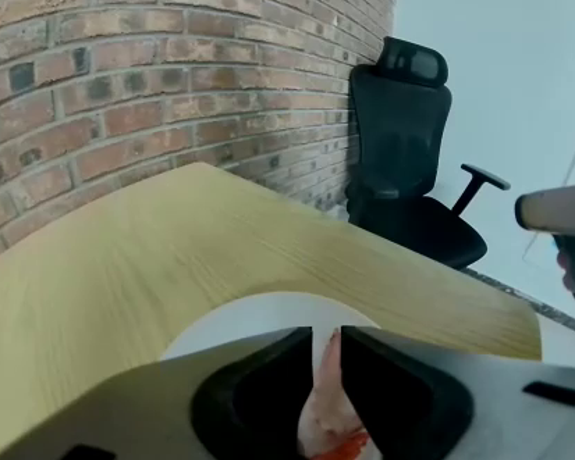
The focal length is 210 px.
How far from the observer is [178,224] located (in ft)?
0.833

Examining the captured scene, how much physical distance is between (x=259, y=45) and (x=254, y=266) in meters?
0.538

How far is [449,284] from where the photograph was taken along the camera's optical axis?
0.507ft

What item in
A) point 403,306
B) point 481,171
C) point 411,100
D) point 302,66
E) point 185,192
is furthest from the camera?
point 411,100

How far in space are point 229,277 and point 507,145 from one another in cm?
122.4

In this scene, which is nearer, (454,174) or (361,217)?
(361,217)

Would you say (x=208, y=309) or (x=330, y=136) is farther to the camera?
(x=330, y=136)

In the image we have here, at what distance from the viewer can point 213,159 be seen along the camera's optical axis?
1.610ft

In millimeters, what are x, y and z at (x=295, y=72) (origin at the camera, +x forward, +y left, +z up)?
(530, -9, 464)

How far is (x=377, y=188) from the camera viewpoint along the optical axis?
51.6 centimetres

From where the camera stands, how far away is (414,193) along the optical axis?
0.900 metres

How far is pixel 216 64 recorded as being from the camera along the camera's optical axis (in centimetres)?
38.1

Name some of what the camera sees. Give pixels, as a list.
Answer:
- shrimp (325, 402)

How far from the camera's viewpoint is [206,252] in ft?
0.692

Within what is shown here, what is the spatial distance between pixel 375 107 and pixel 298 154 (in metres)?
0.394

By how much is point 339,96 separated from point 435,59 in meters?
0.486

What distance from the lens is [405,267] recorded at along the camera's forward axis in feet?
0.583

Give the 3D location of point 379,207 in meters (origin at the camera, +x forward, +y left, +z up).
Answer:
(0.845, -0.396, 0.097)
